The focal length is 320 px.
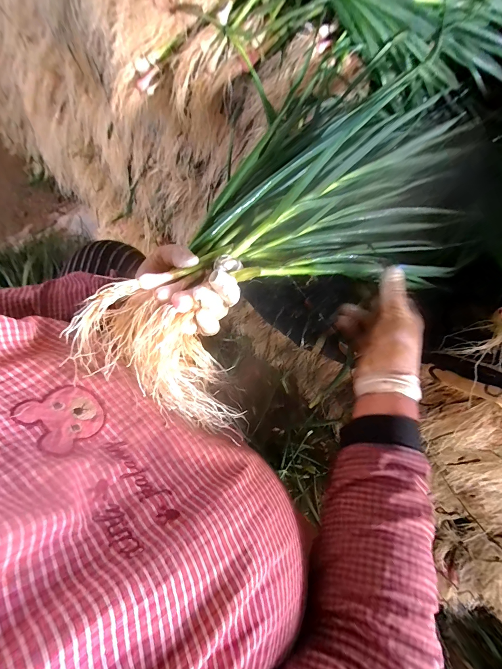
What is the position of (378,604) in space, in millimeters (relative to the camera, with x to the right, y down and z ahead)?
(92, 194, 228)

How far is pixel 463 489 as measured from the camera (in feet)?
1.602

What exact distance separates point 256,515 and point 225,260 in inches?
8.44

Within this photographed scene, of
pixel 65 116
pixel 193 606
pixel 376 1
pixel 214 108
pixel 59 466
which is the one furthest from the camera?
pixel 65 116

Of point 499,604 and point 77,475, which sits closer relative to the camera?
point 77,475

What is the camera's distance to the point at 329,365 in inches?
25.93

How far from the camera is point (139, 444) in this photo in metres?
0.236

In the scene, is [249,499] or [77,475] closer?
[77,475]

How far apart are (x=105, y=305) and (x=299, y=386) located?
2.142ft

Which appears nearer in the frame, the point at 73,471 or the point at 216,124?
the point at 73,471

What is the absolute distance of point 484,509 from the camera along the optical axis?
472 millimetres

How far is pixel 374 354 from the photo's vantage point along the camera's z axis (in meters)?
0.322

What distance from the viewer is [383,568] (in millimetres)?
235

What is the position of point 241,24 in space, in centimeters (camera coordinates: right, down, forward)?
(-1.3, -43.0, 44.1)

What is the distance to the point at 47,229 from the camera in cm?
109.4

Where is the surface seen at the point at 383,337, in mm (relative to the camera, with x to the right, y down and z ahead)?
(133, 3, 318)

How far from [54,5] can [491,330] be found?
90.6 cm

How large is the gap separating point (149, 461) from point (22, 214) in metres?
1.282

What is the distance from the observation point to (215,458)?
251mm

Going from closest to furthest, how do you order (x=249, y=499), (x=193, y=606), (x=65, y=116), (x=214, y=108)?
(x=193, y=606) → (x=249, y=499) → (x=214, y=108) → (x=65, y=116)

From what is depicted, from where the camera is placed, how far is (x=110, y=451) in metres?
0.225

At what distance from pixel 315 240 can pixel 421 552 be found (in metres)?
0.307

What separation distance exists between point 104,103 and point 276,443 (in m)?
0.904
